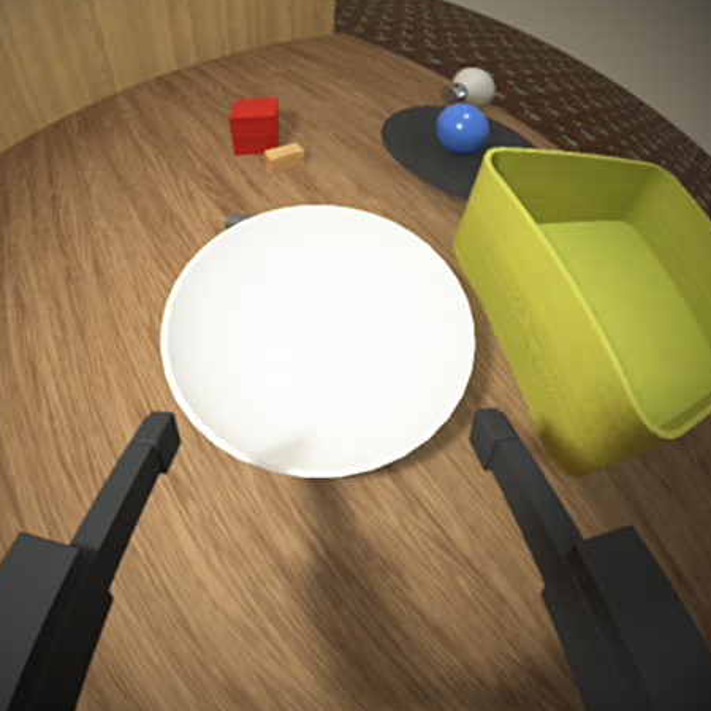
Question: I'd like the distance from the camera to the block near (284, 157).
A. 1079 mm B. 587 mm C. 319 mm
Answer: C.

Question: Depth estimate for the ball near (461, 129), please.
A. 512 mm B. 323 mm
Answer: B.

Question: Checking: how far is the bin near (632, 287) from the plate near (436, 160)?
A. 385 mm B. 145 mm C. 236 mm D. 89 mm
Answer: C.

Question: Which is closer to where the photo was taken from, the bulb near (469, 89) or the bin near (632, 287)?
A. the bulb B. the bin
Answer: B.

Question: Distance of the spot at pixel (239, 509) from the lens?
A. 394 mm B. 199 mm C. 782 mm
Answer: B.

